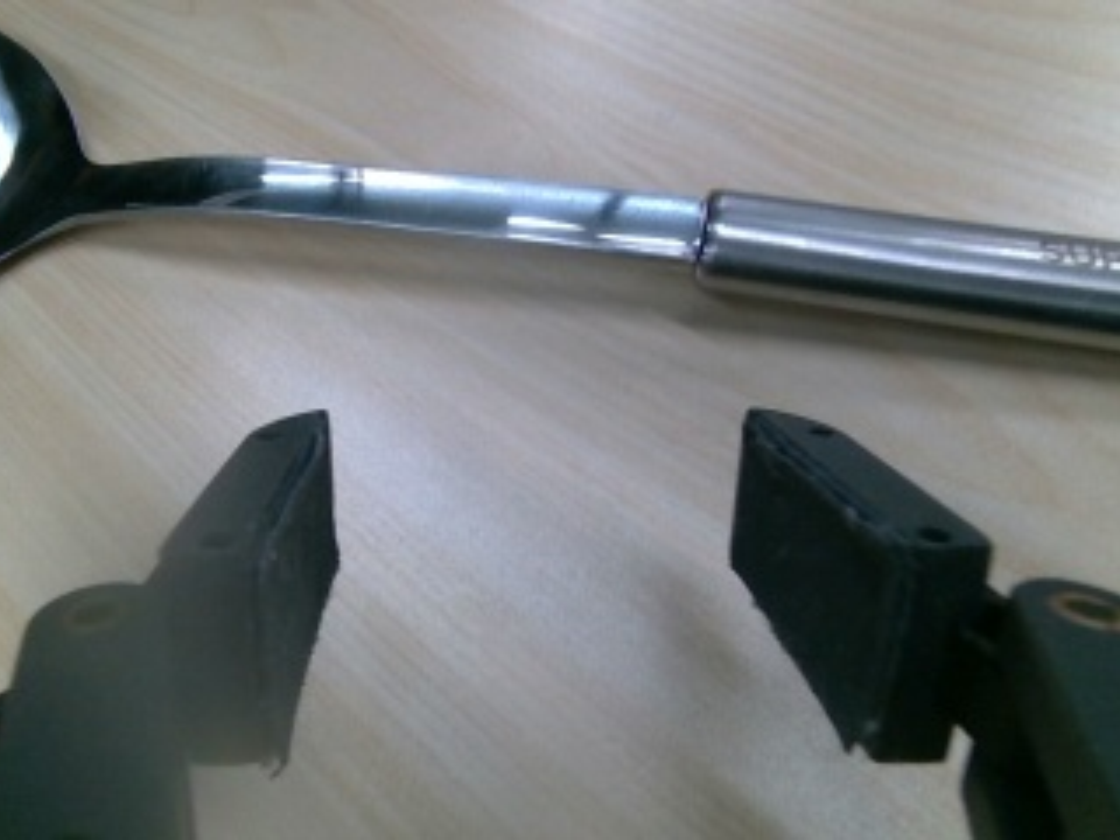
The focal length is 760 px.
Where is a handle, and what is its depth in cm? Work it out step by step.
Position in the image: (1037, 285)
Opposite edges: (951, 321), (963, 227)
Apparent size = sqrt((963 - 951)^2 + (321 - 227)^2) = 95 px
Real size: about 1.8 cm
Depth = focal length * real size / apparent size = 760 * 1.8 / 95 = 14.4 cm
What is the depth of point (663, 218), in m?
0.150
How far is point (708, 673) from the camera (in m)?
0.120
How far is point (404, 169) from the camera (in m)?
0.180
